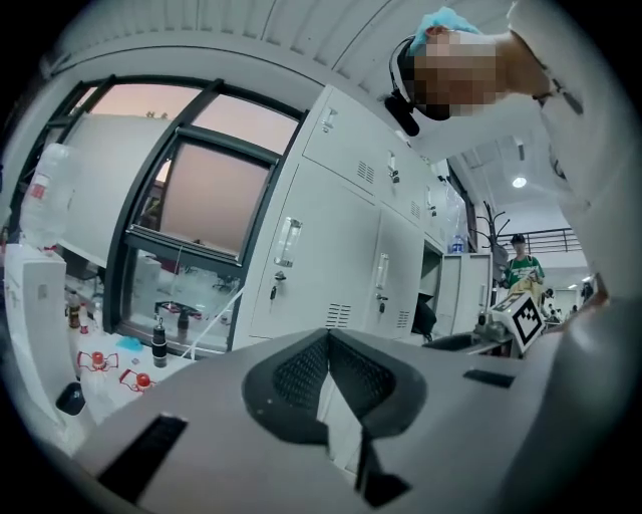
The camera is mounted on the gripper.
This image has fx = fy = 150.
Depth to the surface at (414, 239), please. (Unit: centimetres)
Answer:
54.6 centimetres.
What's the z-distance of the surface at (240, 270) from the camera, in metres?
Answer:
0.880 metres.
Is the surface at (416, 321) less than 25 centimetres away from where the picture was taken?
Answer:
No.
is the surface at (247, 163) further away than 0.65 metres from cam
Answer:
Yes.
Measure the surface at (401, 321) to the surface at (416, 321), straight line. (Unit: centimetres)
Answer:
20.9 centimetres.
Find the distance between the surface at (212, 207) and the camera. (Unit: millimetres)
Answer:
871 millimetres.
